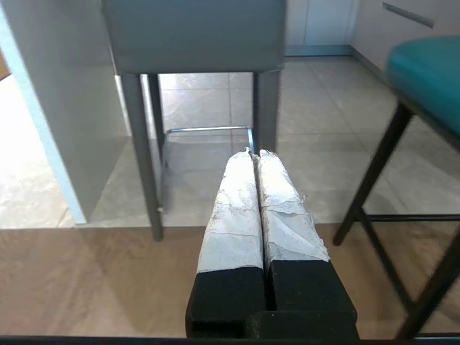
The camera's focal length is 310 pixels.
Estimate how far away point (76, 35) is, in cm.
103.3
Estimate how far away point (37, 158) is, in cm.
142.6
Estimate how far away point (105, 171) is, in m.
1.25
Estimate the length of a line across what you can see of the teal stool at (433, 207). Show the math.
True size: about 51.9 cm
Edges: (433, 37), (433, 310)
Size in the image = 310 - 37 = 273 px
